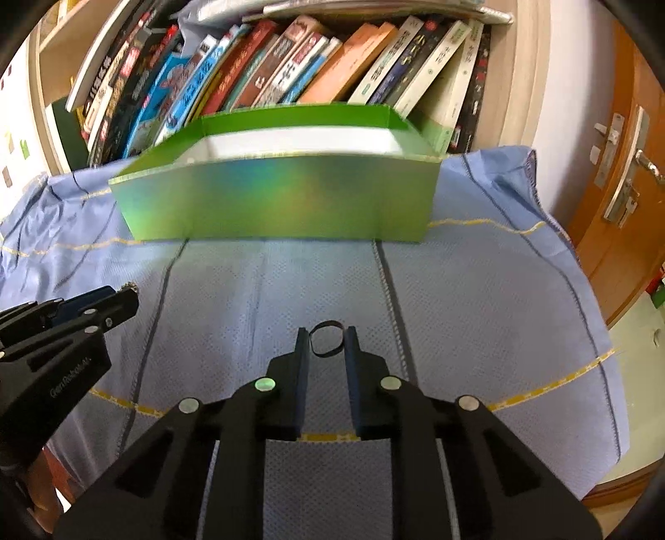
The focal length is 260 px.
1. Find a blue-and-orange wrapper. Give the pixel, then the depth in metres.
The camera can't see the blue-and-orange wrapper from here.
2. Going by depth from the camera, is pixel column 413, row 401 the nearer one relative to pixel column 230, row 208?
yep
3. Along the viewing direction, how far away is pixel column 432, row 195?
From the look of it, pixel column 432, row 195 is 0.17 meters from the camera.
4. Find any books and give the pixel.
column 291, row 74
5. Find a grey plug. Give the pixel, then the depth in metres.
This image doesn't seem to have a grey plug in it.
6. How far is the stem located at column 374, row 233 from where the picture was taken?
I can't spot any stem.
